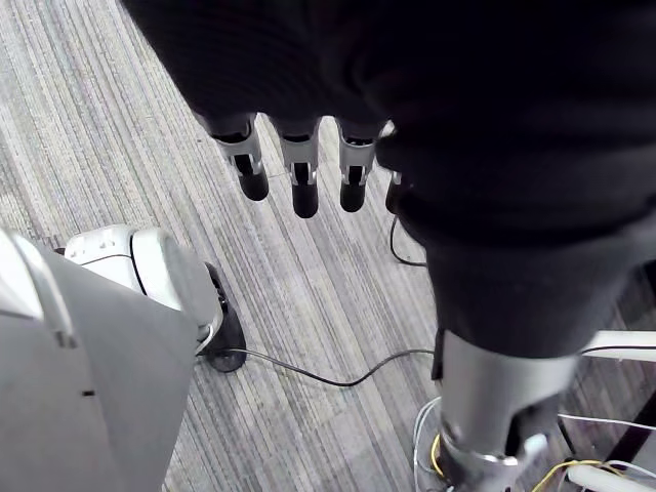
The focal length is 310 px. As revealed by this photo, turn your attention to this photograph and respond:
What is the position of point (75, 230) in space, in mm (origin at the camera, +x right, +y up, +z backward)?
(-400, 45, -477)

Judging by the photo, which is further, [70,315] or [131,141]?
[131,141]

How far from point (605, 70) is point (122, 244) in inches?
10.90

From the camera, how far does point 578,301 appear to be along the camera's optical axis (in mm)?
65

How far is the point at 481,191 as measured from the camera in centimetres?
5.8

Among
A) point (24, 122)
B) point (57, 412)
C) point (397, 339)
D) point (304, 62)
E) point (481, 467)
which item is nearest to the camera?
point (304, 62)

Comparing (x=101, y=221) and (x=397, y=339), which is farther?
(x=397, y=339)

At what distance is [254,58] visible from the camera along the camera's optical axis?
0.07 metres

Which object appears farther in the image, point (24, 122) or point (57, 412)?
point (24, 122)

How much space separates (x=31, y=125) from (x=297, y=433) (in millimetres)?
663

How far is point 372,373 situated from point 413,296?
0.623 ft

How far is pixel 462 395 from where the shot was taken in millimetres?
97

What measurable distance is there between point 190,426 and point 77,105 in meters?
0.55

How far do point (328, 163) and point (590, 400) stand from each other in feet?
3.17

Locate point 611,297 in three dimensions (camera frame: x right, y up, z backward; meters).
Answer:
(0.060, -0.008, -0.068)

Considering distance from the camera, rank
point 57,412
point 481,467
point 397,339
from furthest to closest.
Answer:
point 397,339
point 481,467
point 57,412

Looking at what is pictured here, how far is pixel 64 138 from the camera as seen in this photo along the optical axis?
483 mm

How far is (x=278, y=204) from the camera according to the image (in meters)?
0.61

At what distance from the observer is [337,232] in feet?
2.14

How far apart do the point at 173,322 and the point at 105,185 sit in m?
0.42

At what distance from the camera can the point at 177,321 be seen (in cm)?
21.9

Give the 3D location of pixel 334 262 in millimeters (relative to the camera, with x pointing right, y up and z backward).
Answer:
(-4, -9, -640)

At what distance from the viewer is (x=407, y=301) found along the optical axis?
69.3 cm
